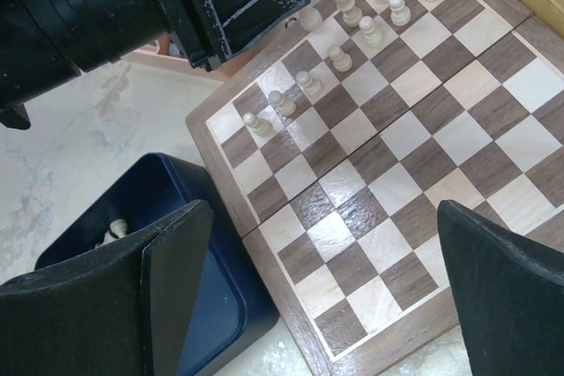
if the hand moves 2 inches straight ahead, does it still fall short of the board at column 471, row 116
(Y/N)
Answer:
Y
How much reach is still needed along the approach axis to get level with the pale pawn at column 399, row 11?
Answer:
About 8.2 inches.
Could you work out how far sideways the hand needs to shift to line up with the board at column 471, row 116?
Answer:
Close to 4.2 inches to the right.
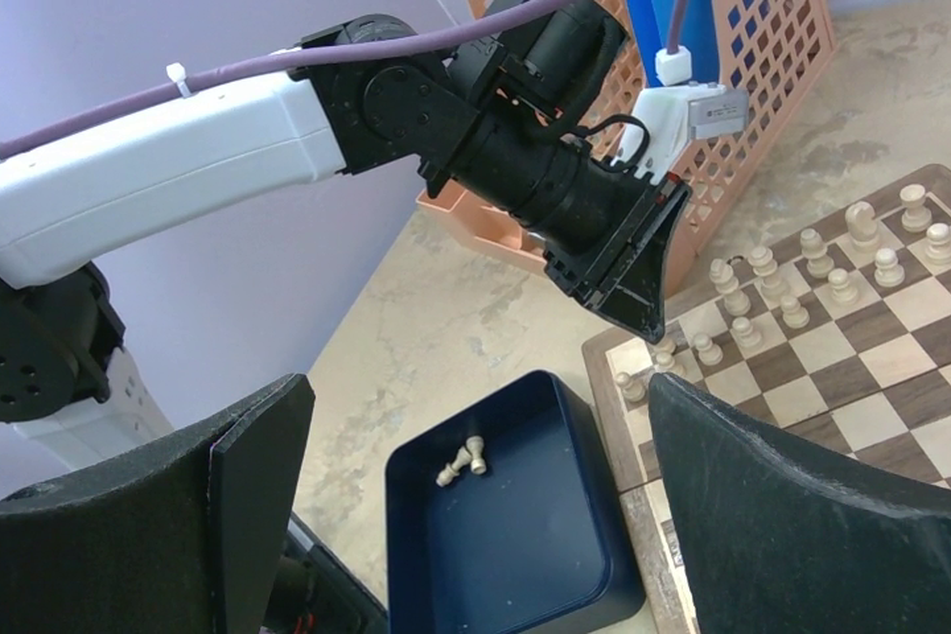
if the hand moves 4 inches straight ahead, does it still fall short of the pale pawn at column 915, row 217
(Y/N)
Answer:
Y
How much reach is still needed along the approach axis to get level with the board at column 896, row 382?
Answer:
About 4.0 inches.
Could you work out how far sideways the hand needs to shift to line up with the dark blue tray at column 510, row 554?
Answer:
Close to 0.9 inches to the right.
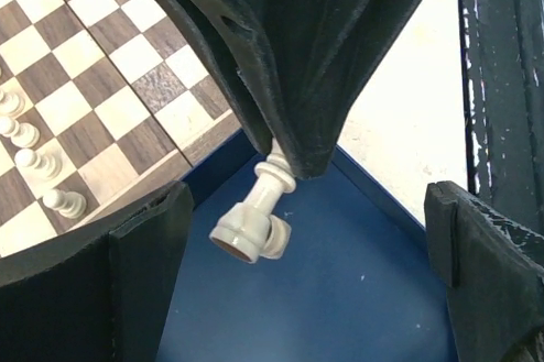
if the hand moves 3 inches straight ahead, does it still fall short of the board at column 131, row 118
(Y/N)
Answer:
Y
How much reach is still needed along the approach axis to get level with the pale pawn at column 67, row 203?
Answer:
About 2.7 inches.
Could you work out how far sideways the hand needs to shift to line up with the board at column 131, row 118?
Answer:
Close to 5.2 inches to the left.
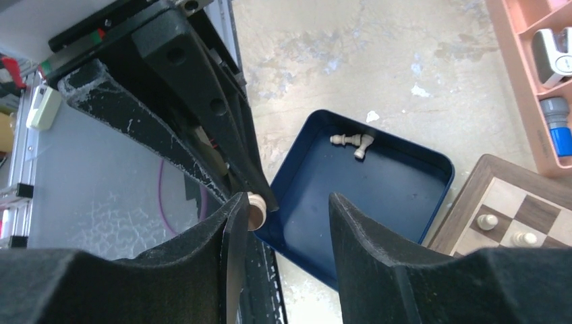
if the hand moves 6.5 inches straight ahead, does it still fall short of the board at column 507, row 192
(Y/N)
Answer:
N
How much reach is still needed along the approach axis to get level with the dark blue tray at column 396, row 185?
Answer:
About 5.2 inches.
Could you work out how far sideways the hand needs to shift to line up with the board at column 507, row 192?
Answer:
Close to 9.1 inches to the right.
